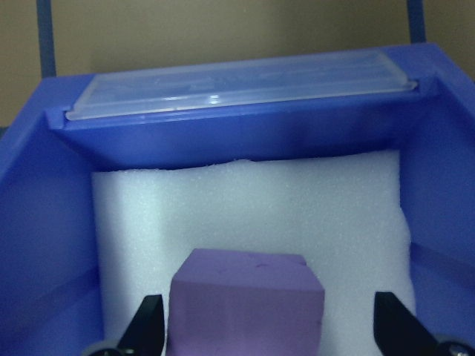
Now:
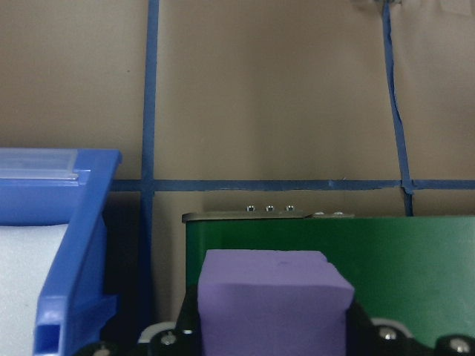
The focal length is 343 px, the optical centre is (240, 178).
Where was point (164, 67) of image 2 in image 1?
out of view
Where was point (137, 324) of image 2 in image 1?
hidden
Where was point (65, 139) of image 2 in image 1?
[309, 42]
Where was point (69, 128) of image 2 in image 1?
[311, 26]
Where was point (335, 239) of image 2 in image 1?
out of view
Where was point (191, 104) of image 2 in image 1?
out of view
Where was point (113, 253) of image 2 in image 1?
hidden
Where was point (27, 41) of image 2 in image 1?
out of view
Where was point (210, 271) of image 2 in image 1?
moved
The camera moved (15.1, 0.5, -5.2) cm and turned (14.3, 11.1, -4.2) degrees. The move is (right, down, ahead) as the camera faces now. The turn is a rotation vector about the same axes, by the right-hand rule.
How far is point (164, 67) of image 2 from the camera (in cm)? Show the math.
In image 1: out of view, so can't triangulate
Estimated depth ≈ 32.0 cm
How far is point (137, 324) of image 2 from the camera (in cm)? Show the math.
In image 1: hidden, so can't triangulate
Estimated depth ≈ 26.5 cm
